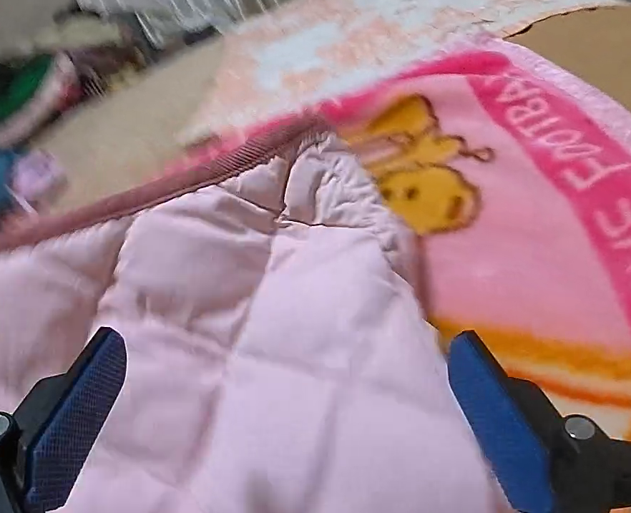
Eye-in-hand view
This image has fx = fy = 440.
Q: Report the point-to-point distance between point (132, 163) and point (352, 120).
1) 53.9 centimeters 2) 26.1 centimeters
A: 1
Q: What depth would a depth sensor at the camera report for point (538, 407)?
1) 4.0 centimeters 2) 7.9 centimeters 3) 2.0 centimeters
A: 2
Q: Let me know the depth of point (352, 120).
1) 49.5 centimeters 2) 71.6 centimeters
A: 1
Q: Tell me how far into the scene point (132, 163) sits, measured from the camera.
1) 54.8 centimeters 2) 83.3 centimeters
A: 2
Q: Using depth, how far is point (473, 106) from point (204, 34)?
1) 311.2 centimeters 2) 143.5 centimeters 3) 211.3 centimeters 4) 458.3 centimeters
A: 3
Q: Give me the depth of point (174, 12).
1) 763.2 centimeters 2) 122.8 centimeters 3) 415.1 centimeters 4) 225.8 centimeters
A: 4
Q: Can you tell how far point (204, 34) is from the camera?
1) 106.8 centimeters 2) 815.7 centimeters 3) 414.2 centimeters 4) 210.4 centimeters
A: 4
Q: At what distance from the camera does point (327, 8) appear?
1) 184.5 centimeters 2) 61.0 centimeters 3) 106.1 centimeters 4) 320.7 centimeters
A: 3
